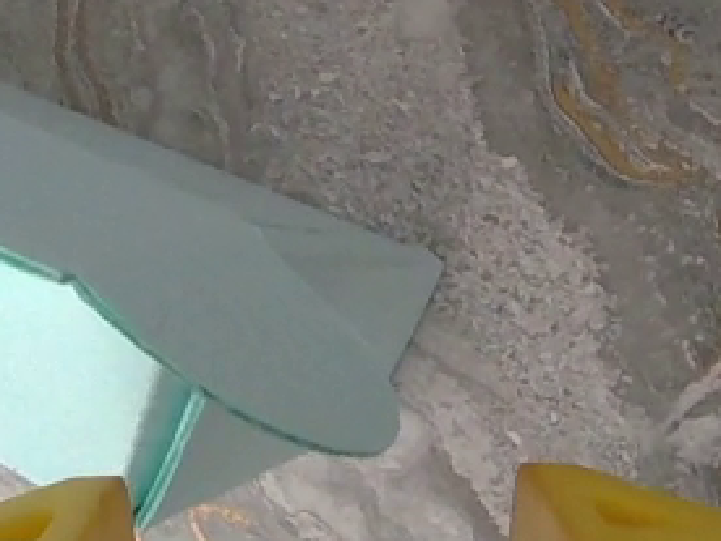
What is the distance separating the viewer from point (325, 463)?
0.234 meters

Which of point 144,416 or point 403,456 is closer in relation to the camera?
point 144,416

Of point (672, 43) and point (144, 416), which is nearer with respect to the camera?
point (144, 416)

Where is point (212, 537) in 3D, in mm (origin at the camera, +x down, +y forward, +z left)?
(60, 240, 34)

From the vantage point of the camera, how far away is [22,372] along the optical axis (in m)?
0.136

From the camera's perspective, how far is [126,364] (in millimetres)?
131

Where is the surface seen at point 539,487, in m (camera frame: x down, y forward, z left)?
(0.018, 0.089, -0.015)

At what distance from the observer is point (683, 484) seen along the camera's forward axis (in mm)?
213

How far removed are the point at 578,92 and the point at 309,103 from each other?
6.2 cm

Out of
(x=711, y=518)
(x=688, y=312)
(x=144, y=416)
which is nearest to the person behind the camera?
(x=711, y=518)

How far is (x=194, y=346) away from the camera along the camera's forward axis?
0.346 feet

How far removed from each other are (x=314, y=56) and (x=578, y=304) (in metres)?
0.083

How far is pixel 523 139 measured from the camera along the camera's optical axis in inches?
8.82

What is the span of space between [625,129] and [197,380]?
0.144 meters

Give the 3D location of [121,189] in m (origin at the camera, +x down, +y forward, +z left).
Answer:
(-0.011, 0.133, 0.032)

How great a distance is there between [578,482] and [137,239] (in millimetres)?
58

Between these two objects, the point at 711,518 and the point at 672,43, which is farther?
the point at 672,43

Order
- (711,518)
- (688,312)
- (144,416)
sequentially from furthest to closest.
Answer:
(688,312)
(144,416)
(711,518)

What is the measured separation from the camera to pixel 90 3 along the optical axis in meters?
0.255

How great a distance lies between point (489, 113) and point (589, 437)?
72 mm

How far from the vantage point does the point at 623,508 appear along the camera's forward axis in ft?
0.281

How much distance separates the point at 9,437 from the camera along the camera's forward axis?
138 millimetres

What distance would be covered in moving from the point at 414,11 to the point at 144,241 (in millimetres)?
131
